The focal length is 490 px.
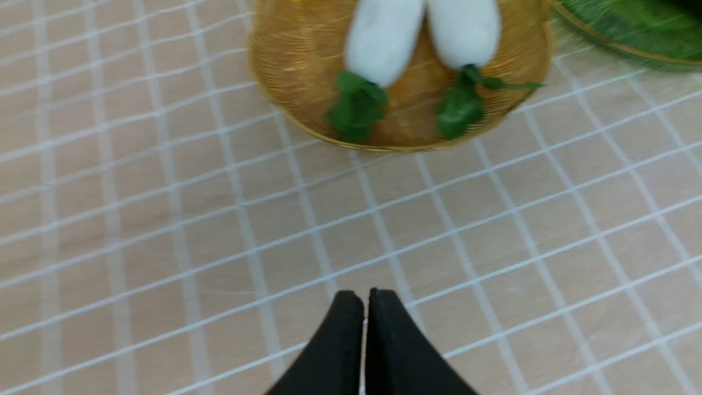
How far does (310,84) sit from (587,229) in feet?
0.819

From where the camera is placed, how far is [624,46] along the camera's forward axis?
428 millimetres

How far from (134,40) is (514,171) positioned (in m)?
0.362

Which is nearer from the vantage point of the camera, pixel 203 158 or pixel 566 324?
pixel 566 324

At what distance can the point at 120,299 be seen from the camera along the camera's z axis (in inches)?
13.95

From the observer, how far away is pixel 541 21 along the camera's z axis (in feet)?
1.339

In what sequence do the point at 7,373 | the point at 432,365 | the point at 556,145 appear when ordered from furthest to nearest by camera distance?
the point at 556,145 → the point at 7,373 → the point at 432,365

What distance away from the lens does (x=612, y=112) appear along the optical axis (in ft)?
1.346

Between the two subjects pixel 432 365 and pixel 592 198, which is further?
pixel 592 198

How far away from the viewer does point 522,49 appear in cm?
41.0

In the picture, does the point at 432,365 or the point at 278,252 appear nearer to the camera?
the point at 432,365

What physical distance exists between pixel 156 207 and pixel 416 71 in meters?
0.242

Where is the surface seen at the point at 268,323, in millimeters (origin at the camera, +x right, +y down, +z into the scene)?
(-59, 83, 343)

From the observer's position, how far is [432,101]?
1.356 ft

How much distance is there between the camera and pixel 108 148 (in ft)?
1.356

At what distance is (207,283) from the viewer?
1.171ft

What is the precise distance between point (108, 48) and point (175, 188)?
173 mm

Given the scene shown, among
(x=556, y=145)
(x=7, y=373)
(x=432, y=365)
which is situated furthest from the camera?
(x=556, y=145)

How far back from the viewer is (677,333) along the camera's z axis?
1.089ft

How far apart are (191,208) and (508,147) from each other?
0.255m

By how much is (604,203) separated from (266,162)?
0.263 m

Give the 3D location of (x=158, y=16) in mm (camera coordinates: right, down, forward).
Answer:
(-186, -179, 475)

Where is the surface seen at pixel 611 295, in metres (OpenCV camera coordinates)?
(0.178, 0.063, 0.344)
